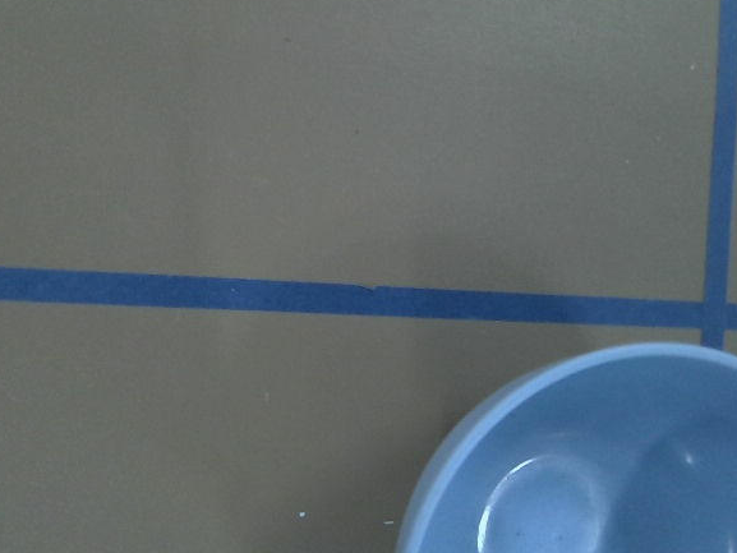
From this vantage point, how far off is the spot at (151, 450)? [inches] Around 7.2 in
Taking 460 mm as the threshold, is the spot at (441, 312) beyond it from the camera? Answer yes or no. No
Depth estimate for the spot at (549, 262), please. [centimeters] Around 21.1 cm
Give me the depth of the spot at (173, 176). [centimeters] Around 18.3 cm
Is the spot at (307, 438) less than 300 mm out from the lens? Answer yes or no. Yes
